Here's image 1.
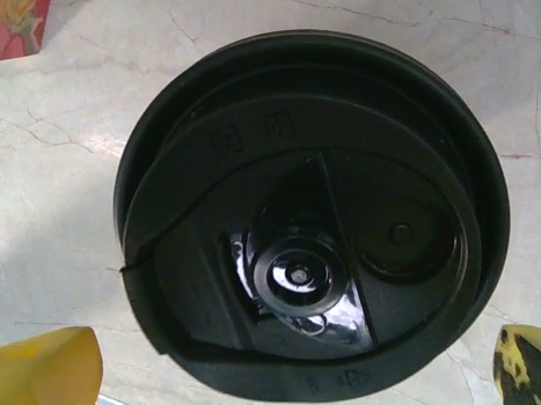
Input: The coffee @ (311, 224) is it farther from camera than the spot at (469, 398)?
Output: No.
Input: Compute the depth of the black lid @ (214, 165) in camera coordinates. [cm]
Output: Around 9 centimetres.
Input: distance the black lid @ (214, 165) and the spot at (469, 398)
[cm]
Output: Around 23 centimetres.
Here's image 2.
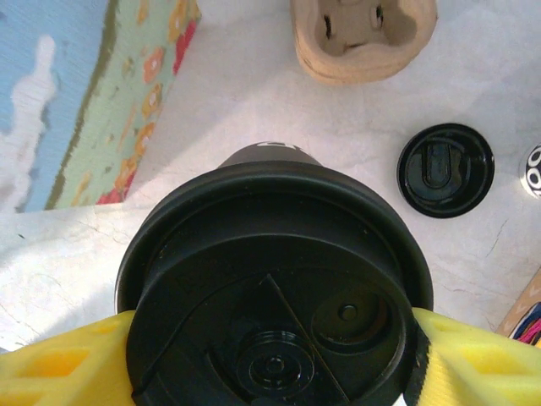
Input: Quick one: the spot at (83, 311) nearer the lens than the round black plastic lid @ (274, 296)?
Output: No.
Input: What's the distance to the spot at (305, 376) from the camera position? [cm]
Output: Around 8 centimetres.
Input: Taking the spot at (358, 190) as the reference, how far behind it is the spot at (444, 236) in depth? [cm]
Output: Around 25 centimetres.
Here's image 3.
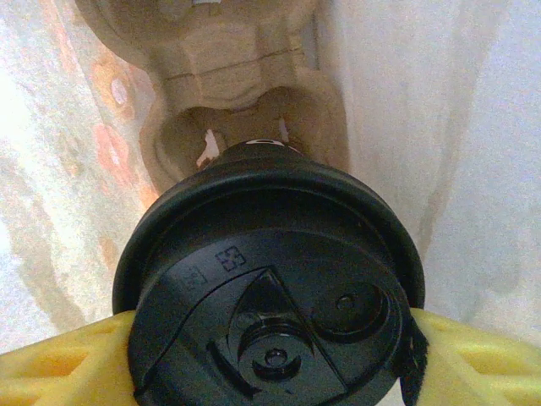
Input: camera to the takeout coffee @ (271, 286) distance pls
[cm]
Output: Around 8 centimetres.
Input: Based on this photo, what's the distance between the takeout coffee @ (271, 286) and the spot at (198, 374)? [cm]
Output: Around 3 centimetres.
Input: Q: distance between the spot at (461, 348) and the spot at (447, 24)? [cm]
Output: Around 18 centimetres.
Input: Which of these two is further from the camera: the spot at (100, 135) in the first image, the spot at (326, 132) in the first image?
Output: The spot at (100, 135) in the first image.
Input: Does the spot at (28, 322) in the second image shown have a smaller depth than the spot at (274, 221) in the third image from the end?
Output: No.
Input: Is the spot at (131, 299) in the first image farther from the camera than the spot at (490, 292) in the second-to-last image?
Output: No.
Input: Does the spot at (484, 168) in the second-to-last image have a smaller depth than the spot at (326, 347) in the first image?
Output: No.
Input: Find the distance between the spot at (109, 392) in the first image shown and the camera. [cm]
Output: Around 29 centimetres.
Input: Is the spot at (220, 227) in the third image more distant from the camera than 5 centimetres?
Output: Yes.
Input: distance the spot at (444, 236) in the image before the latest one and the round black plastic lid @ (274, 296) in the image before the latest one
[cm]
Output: Around 32 centimetres.
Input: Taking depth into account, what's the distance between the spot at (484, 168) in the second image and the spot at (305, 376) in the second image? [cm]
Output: Around 31 centimetres.
